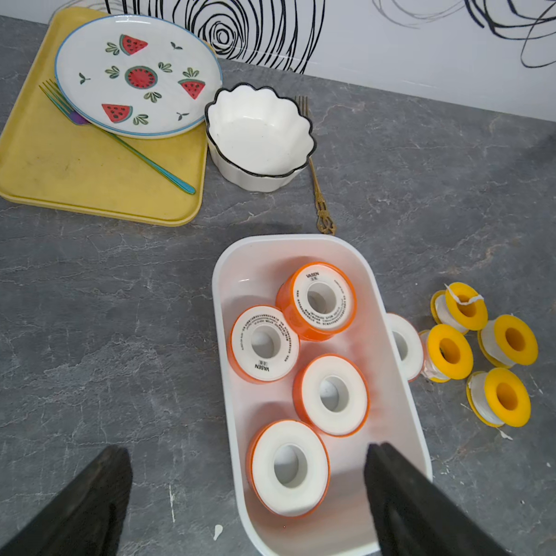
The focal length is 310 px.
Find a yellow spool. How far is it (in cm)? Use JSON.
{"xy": [504, 408], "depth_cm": 35.0}
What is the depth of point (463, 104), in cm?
60.3
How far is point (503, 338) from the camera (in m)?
0.372
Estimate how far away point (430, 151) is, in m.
0.508
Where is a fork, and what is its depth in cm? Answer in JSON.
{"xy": [50, 85], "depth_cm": 38.4}
